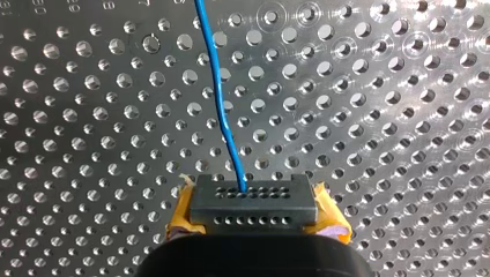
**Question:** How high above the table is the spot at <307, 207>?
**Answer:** 4.5 inches

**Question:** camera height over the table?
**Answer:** 8.1 inches

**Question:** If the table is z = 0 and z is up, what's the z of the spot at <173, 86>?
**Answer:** 0.0 inches

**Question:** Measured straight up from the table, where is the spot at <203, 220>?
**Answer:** 4.5 inches

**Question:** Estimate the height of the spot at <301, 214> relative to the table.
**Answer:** 4.5 inches

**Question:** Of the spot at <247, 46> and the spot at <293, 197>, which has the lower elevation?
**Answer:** The spot at <247, 46>

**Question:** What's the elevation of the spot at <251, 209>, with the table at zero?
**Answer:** 4.5 inches

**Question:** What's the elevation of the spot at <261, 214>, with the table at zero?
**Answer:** 4.6 inches

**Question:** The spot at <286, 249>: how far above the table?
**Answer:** 5.7 inches

